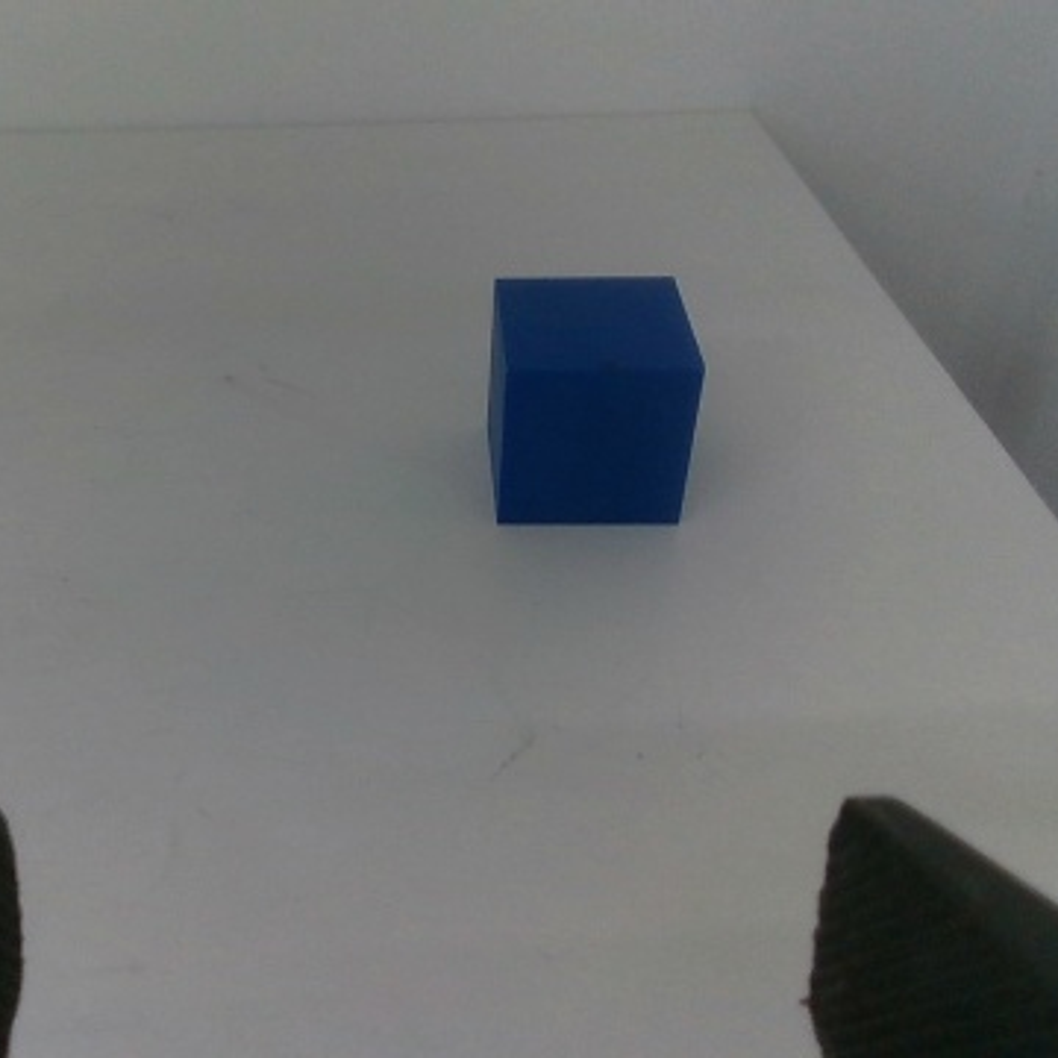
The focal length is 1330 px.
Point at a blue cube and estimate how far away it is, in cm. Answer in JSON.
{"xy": [598, 365], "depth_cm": 34.2}
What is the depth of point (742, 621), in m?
0.339
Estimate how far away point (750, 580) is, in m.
0.351
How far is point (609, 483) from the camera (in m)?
0.363
